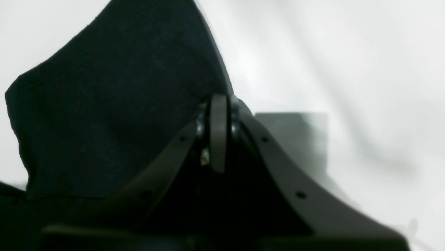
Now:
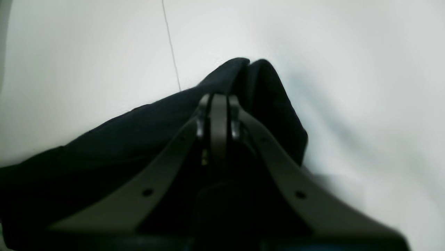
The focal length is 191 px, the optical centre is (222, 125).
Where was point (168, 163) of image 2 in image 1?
on the gripper
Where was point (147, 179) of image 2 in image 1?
on the gripper
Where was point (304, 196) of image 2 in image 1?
on the gripper
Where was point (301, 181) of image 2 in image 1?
on the gripper
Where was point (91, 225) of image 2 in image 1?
on the gripper
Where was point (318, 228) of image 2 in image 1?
on the gripper
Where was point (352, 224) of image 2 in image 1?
on the gripper
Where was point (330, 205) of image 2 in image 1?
on the gripper
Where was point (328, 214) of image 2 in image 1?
on the gripper
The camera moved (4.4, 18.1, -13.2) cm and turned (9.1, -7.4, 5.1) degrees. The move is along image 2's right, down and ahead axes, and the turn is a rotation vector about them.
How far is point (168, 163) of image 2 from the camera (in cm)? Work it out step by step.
Match in image 1: it moves with the camera, so can't triangulate
Estimated depth ≈ 7.2 cm
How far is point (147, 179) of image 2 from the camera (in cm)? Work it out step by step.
Match in image 1: it moves with the camera, so can't triangulate
Estimated depth ≈ 6.5 cm
